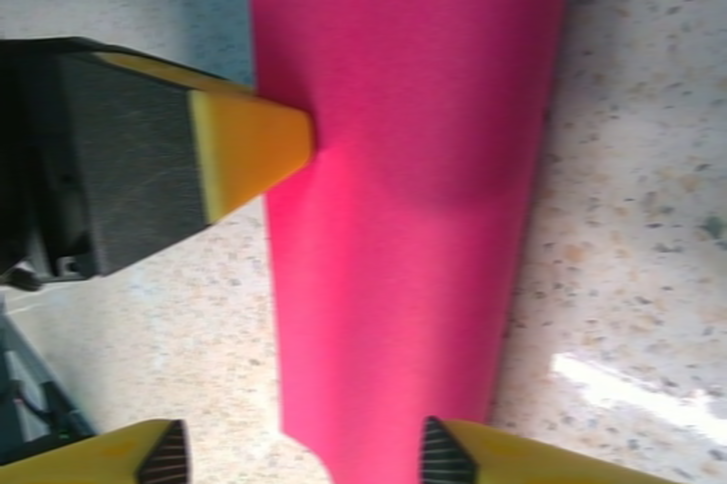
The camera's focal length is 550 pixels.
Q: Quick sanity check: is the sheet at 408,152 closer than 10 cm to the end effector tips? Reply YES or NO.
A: YES
